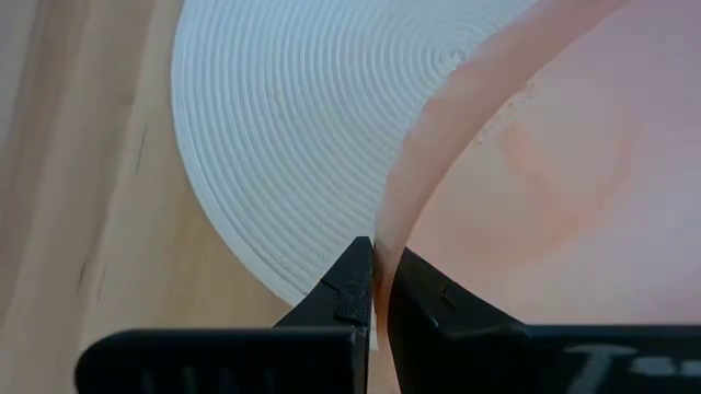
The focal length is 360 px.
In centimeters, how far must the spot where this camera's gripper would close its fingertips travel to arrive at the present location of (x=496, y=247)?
5.8

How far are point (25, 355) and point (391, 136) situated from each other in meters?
0.237

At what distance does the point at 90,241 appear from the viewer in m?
0.204

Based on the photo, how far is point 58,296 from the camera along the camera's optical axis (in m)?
0.198

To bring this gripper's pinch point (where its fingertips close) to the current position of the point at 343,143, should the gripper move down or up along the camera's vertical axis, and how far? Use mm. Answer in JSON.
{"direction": "up", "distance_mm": 52}

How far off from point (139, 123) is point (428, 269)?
209mm

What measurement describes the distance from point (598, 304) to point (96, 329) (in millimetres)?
248

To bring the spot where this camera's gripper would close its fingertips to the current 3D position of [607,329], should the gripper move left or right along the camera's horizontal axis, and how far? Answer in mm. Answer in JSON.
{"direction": "right", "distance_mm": 16}

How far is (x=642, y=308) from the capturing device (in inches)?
5.69

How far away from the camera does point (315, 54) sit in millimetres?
230

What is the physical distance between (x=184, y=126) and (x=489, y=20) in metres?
0.208

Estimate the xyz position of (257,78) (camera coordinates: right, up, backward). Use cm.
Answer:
(-5.7, 7.6, -22.5)

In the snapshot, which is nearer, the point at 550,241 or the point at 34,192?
the point at 550,241

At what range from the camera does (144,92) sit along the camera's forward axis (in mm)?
221

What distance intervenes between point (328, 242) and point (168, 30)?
0.173 meters

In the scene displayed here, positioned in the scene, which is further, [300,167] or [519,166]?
[300,167]

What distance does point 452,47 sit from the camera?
233 mm

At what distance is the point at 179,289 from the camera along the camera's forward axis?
199 millimetres

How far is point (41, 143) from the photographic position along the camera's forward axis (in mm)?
214

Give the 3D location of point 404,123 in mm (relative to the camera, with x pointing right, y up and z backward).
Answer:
(35, 47, -222)

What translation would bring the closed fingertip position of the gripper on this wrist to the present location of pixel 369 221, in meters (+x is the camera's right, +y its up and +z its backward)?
(0.002, 0.005, -0.100)

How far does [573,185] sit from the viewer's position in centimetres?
13.8

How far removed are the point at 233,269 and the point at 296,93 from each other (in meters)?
0.113

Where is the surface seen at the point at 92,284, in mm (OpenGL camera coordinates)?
(-144, -48, -199)
